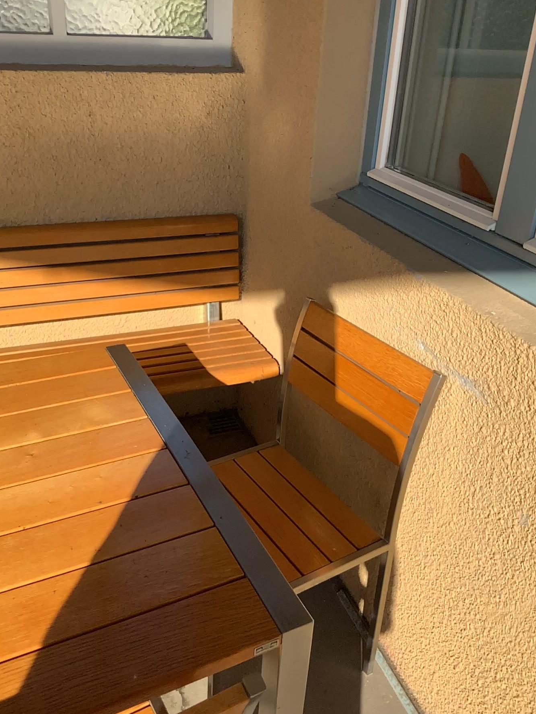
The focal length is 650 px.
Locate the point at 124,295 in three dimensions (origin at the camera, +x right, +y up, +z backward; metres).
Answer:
(-0.49, 0.21, -2.20)

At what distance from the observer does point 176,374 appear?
2.01 meters

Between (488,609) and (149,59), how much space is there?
1806mm

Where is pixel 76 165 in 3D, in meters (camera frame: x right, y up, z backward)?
(-0.61, 0.61, -2.04)

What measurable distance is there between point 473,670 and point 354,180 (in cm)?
124

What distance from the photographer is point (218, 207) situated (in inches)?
90.4

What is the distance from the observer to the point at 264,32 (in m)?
1.93

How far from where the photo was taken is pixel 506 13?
1870mm

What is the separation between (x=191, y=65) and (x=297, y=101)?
0.49 metres

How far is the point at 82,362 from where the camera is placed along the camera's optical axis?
57.0 inches

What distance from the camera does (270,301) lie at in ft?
7.02

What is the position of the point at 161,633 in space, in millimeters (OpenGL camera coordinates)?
(-138, -359, -837)

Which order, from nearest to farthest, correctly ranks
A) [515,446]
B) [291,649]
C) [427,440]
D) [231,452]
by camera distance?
[291,649]
[515,446]
[427,440]
[231,452]

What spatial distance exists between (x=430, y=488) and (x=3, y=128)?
62.1 inches

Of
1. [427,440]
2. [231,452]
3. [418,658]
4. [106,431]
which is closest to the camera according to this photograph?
[106,431]

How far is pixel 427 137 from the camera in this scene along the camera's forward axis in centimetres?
195

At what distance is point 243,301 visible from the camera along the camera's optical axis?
7.70 ft

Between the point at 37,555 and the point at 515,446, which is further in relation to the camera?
the point at 515,446

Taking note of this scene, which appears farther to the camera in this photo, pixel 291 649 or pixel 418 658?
pixel 418 658

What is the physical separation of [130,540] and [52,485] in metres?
0.19

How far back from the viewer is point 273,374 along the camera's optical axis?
206 centimetres

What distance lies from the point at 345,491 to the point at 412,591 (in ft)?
1.12
